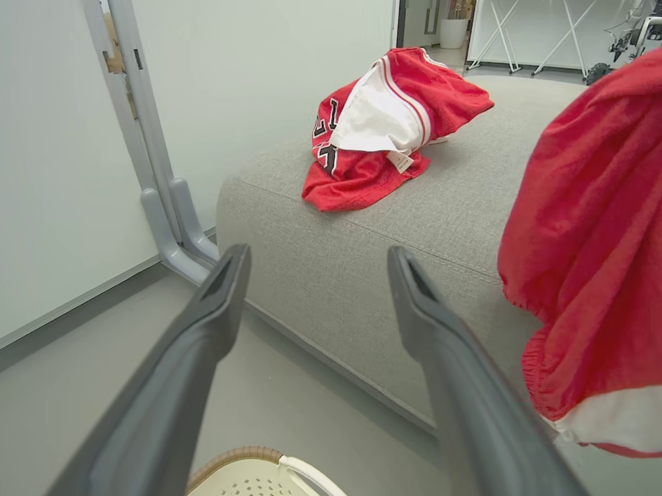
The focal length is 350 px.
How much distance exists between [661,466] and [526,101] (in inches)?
27.25

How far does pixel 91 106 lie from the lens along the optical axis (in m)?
0.561

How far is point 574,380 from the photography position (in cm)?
23.5

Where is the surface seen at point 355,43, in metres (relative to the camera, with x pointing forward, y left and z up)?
(1.085, -0.079, 0.662)

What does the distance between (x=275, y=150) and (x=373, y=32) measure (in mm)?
859

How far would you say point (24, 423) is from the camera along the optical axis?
0.515 m

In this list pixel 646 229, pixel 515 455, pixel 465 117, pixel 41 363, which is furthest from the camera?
pixel 41 363

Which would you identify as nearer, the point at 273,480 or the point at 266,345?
the point at 273,480

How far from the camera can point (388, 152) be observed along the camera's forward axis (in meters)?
0.429

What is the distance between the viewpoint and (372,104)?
1.367 ft

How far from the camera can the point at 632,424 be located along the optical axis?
8.44 inches

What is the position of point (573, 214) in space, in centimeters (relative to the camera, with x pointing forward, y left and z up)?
(20.9, -14.4, 2.0)

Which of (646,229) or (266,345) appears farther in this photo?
(266,345)

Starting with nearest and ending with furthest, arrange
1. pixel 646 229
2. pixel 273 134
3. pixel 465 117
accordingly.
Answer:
pixel 646 229
pixel 465 117
pixel 273 134

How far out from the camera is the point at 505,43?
3.381m

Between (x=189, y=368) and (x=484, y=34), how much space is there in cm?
439.1

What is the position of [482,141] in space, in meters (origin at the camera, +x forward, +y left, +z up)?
(0.535, -0.234, 0.165)

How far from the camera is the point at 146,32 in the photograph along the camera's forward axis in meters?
0.588

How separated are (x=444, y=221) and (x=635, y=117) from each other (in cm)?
21.2

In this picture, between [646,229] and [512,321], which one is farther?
[512,321]

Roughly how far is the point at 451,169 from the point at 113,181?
61.1cm

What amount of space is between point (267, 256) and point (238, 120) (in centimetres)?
48.4

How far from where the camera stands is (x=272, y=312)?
0.553 m
